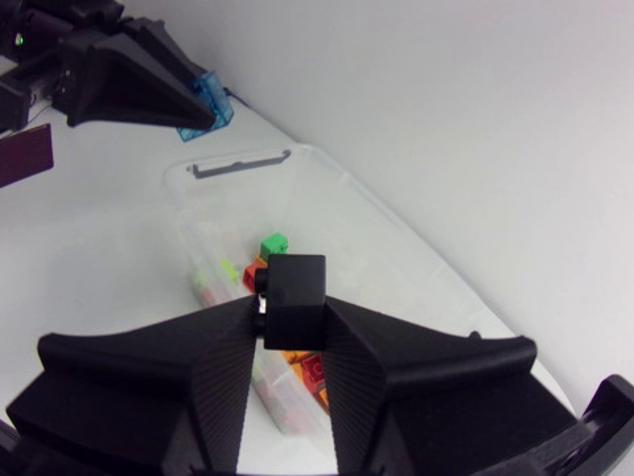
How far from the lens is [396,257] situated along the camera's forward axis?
0.294m

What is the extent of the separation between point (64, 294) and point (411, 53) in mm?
669

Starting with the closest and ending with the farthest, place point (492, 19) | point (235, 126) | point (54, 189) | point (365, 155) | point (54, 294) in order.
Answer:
point (54, 294) < point (492, 19) < point (54, 189) < point (365, 155) < point (235, 126)

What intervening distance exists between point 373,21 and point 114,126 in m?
0.631

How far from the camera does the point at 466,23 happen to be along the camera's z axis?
356 mm

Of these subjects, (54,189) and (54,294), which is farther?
(54,189)

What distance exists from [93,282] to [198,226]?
24.1 centimetres

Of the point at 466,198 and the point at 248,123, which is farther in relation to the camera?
the point at 248,123

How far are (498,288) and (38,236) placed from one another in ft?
2.638

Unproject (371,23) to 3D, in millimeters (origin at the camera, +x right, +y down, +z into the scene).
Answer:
(117, -414, 470)

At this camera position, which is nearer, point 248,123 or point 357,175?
point 357,175

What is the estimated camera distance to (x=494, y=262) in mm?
488

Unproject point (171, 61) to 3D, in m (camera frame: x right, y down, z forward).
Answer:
(-0.087, -0.108, 0.145)

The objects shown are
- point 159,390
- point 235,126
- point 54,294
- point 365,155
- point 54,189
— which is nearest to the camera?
point 159,390

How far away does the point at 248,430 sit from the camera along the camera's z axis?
0.266 m

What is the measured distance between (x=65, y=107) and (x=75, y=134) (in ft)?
2.063

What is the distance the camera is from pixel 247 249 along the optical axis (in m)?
0.403

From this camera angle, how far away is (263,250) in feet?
1.278

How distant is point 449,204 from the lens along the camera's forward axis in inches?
20.44

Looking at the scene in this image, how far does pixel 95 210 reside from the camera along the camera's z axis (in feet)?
1.290

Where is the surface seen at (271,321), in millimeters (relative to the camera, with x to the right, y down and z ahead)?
(-14, 27, 92)

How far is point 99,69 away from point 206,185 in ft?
0.652

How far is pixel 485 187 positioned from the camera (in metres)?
0.458
